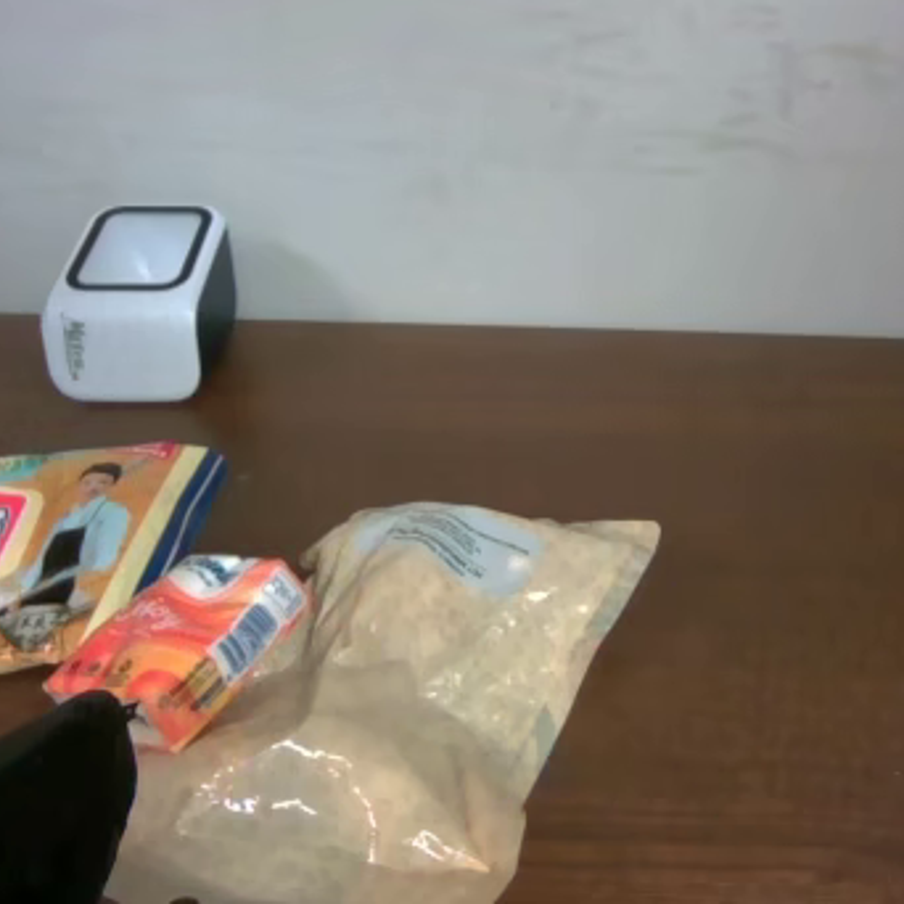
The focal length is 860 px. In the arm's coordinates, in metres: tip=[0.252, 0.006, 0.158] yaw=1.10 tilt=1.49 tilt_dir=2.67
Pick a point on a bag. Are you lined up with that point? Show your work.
Bag: at (342, 799)
Where the gripper would land if it went straight down: below the picture
Gap right in the picture ≈ -0.055 m
Gap up in the picture ≈ 0.093 m
Picture right, in the arm's axes = (cos(yaw), sin(yaw)) = (cos(1.10), sin(1.10)) = (0.454, 0.891)
Picture up, in the arm's axes = (-sin(yaw), cos(yaw)) = (-0.891, 0.454)
Move = gap right × picture right + gap up × picture up = -0.055 × (0.454, 0.891) + 0.093 × (-0.891, 0.454) = (-0.108, -0.007) m
Target = tip + move = (0.252, 0.006) + (-0.108, -0.007) = (0.144, -0.001) m
Length of the move = √((-0.108)² + (-0.007)²) = 0.108 m
Lined up (within 0.02 m)? 0.108 ≥ 0.02, so no
